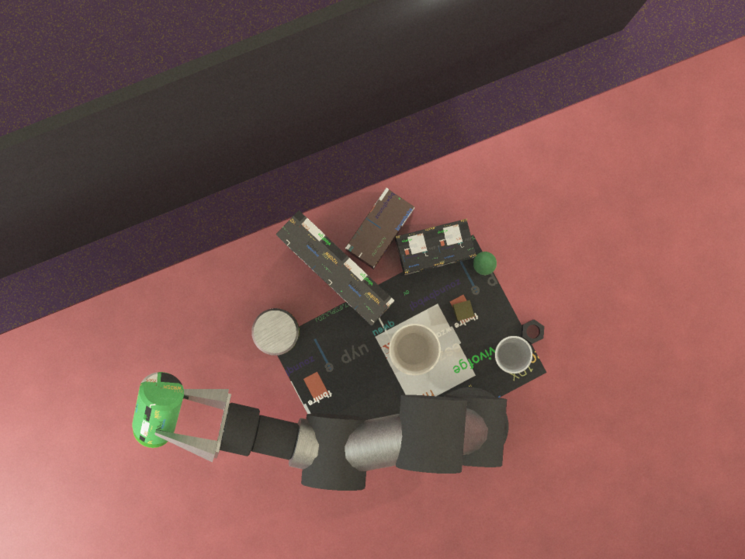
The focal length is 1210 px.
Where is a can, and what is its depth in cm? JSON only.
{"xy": [275, 331], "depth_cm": 218.5}
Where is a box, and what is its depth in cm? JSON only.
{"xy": [434, 247], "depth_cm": 215.3}
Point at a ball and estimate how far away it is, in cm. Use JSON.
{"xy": [485, 263], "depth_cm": 218.2}
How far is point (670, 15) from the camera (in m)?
3.069
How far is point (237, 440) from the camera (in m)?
1.950
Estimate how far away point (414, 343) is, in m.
2.214
